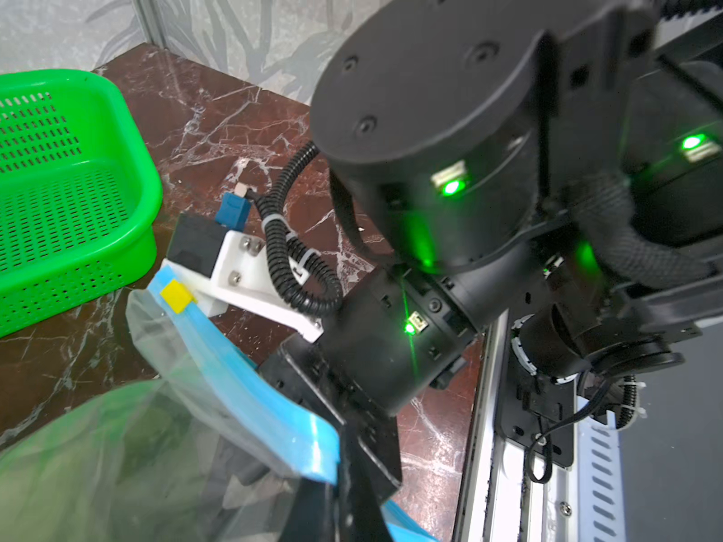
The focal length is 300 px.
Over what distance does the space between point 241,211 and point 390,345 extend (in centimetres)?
10.0

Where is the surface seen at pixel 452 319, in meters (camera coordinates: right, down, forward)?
(0.038, 0.019, 0.133)

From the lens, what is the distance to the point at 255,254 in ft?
0.521

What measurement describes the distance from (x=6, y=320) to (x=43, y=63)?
0.446 metres

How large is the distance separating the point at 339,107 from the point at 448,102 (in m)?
0.031

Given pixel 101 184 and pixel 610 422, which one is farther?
pixel 101 184

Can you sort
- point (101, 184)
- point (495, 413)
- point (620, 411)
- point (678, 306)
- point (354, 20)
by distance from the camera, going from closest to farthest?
point (678, 306) < point (495, 413) < point (620, 411) < point (101, 184) < point (354, 20)

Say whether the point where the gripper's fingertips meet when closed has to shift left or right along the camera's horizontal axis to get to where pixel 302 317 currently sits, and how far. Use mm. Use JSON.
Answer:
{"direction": "left", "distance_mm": 20}

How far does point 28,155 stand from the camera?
0.337m

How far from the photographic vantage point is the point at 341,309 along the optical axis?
14.5cm

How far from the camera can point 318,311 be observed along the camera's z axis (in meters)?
0.135

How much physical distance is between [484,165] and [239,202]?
126 millimetres

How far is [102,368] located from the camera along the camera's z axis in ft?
0.877

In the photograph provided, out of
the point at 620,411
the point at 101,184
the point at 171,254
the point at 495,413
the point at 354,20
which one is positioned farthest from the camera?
the point at 354,20

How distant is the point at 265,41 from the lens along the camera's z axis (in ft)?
1.746

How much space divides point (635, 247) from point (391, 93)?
0.087m

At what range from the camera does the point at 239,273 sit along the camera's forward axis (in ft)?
0.508

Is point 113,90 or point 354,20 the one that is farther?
point 354,20

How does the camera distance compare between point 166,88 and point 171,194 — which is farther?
point 166,88

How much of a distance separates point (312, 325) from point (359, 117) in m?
0.088

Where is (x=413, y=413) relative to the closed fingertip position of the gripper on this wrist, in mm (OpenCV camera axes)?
(56, 80, 204)

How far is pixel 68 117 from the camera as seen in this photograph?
0.339m

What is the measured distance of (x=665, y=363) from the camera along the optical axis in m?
0.226

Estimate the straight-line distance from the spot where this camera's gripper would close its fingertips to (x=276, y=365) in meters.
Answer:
0.034

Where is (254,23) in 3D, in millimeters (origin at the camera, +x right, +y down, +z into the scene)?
(-188, -405, 515)

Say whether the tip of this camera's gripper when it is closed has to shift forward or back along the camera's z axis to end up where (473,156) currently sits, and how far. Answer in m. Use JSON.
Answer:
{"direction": "back", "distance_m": 0.027}

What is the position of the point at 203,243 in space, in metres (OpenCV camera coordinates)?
(-0.079, -0.013, 0.145)
